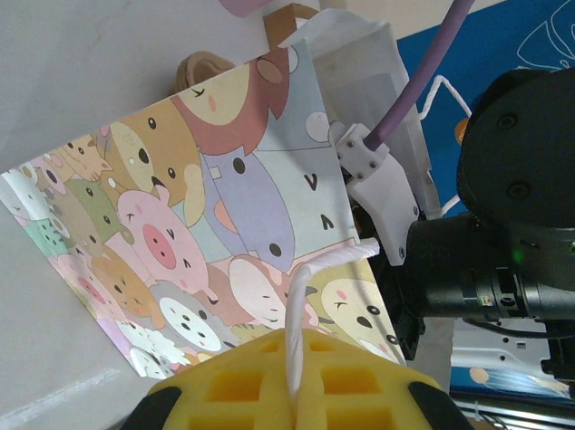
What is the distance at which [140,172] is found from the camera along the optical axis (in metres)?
0.16

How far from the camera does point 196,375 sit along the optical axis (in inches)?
2.66

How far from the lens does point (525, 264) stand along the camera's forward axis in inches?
4.98

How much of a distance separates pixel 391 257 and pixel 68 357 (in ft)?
0.87

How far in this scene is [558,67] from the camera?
24.56 inches

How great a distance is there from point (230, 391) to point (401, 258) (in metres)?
0.14

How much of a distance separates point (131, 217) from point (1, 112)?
170mm

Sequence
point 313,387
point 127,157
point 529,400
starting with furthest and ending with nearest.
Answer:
point 529,400, point 127,157, point 313,387

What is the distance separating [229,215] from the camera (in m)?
0.15

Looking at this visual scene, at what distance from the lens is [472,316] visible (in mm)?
182

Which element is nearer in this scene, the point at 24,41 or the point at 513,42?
the point at 24,41

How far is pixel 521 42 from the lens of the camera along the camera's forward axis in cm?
64.8

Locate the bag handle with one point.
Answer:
(297, 310)

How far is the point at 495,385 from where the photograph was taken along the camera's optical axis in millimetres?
688

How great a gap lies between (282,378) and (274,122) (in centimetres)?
7.9

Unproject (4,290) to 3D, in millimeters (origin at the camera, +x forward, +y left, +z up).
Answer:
(253, 202, -54)

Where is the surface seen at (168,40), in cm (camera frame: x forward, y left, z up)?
(40.7, 13.7, 20.1)
